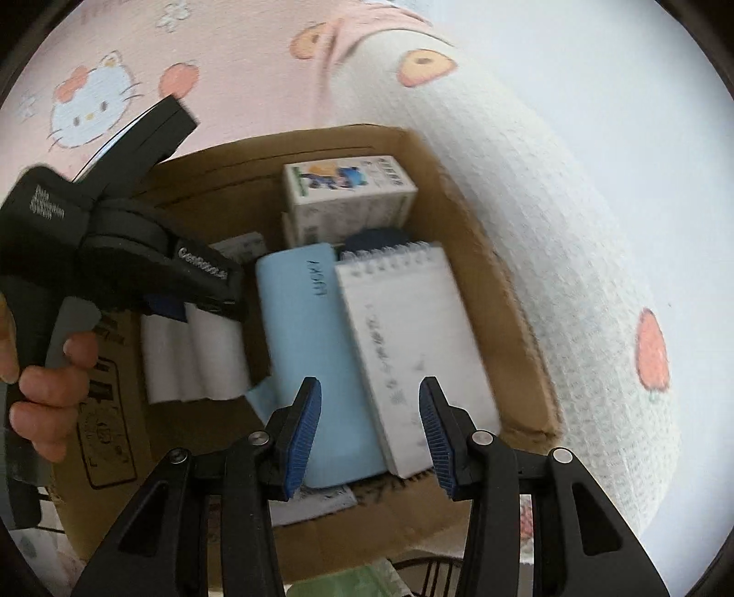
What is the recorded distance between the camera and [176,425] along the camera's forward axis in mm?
198

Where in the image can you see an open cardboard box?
(505, 294)

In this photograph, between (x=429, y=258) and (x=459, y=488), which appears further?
(x=429, y=258)

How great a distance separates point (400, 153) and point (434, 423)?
0.744 ft

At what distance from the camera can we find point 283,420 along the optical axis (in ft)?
0.295

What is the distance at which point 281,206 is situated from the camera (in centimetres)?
23.6

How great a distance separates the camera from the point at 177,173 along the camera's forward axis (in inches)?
6.24

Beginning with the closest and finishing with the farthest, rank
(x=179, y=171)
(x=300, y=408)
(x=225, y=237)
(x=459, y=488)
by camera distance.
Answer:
(x=459, y=488), (x=300, y=408), (x=179, y=171), (x=225, y=237)

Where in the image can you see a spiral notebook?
(413, 349)

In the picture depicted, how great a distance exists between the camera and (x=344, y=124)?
33.8 centimetres

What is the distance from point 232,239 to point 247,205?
0.042 metres

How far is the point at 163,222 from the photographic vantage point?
0.107 metres

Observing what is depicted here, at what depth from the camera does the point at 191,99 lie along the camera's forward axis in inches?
10.09

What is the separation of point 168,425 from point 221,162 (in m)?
0.229

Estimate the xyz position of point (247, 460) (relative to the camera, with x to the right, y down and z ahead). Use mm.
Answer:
(-34, 43, 67)

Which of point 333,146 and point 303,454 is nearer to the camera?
point 303,454

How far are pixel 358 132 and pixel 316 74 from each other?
8.09 inches

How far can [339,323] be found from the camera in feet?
0.661

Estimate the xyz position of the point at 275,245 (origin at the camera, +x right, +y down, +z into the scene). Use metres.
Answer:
(-0.095, -0.064, 0.273)
